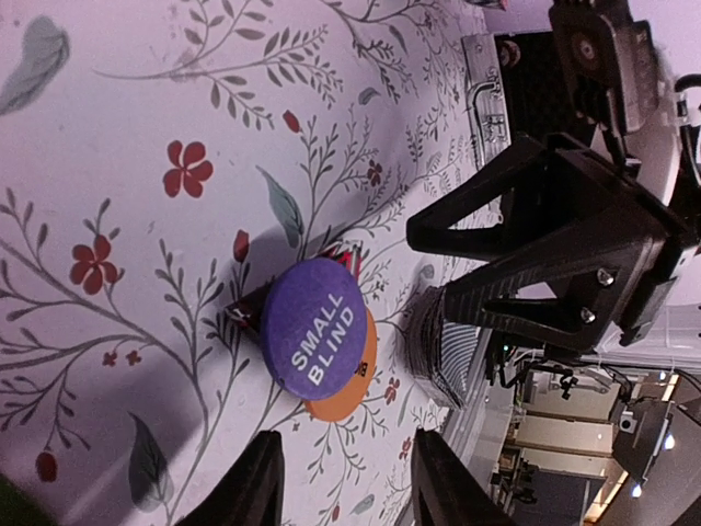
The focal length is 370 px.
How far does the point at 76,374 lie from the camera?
0.219ft

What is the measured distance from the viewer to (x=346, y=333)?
12.7 centimetres

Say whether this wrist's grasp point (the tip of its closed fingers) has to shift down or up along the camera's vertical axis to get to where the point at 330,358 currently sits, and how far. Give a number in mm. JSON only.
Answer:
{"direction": "up", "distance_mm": 19}

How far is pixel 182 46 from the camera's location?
8.5 cm

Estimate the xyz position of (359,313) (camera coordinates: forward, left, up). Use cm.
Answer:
(13.3, -0.4, -2.0)

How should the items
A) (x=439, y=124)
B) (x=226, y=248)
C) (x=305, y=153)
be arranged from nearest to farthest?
1. (x=226, y=248)
2. (x=305, y=153)
3. (x=439, y=124)

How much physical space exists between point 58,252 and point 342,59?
137 millimetres

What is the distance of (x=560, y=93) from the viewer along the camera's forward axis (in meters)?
0.46

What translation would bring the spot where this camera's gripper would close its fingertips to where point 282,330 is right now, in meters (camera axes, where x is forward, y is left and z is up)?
(0.011, 0.019, 0.031)

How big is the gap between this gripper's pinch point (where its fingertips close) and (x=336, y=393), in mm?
39

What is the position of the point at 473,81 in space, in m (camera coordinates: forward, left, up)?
(0.344, -0.131, 0.183)

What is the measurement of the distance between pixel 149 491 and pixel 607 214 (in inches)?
6.91

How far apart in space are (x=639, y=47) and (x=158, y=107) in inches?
5.82

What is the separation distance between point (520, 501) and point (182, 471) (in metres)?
3.75

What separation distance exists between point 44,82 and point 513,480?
3.79 metres

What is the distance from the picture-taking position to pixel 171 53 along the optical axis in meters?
0.08

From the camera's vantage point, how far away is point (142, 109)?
0.258 ft

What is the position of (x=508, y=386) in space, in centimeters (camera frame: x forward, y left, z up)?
(59.4, -28.6, -22.7)

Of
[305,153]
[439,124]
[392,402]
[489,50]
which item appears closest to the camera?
[305,153]

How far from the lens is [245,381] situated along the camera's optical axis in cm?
11.3

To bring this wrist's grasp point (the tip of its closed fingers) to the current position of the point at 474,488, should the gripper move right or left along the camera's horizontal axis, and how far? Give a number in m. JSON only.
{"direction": "right", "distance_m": 0.025}

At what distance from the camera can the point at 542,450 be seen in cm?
379.4

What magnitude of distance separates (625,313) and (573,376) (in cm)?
100.3

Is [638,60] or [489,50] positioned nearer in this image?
[638,60]

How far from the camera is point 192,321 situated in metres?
0.10

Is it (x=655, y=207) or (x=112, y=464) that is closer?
(x=112, y=464)

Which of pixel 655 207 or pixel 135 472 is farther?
pixel 655 207
